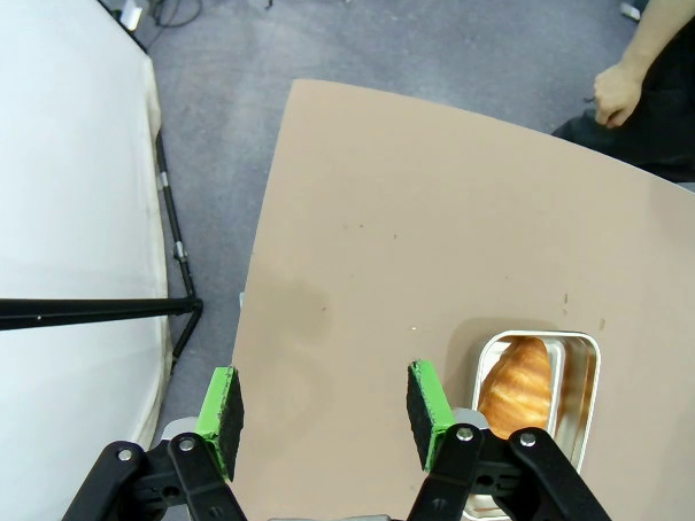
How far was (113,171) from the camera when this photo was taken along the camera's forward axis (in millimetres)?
1245

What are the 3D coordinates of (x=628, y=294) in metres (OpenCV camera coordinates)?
(0.320, 0.036, 0.399)

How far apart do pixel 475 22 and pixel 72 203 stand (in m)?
1.79

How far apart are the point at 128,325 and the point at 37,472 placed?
1.932 ft

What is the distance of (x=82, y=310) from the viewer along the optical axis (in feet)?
1.96

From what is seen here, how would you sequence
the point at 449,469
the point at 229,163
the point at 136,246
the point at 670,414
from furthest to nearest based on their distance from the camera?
1. the point at 229,163
2. the point at 136,246
3. the point at 670,414
4. the point at 449,469

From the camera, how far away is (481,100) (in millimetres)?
1621

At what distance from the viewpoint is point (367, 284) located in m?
0.40

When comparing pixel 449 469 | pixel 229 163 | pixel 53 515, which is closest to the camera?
pixel 449 469

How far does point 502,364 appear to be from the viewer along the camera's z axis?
1.167ft

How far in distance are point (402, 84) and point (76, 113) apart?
1.24 m

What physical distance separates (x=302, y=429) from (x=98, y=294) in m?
0.97

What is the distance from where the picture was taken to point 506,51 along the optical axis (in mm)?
1652

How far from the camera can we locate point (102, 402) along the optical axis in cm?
104.3

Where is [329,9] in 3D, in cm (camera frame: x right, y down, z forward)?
(-7.9, -115.0, 167.3)

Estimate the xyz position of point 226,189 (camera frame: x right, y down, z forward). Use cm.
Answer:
(-47.4, -28.1, 158.1)

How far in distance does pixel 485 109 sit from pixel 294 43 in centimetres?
86.9

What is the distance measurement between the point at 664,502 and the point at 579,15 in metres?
2.23

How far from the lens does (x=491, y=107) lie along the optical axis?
5.310 feet

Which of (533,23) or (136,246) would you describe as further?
(533,23)

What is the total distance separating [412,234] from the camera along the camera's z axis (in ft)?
1.32

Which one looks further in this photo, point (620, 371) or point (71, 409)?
point (71, 409)

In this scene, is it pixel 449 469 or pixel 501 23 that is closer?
pixel 449 469
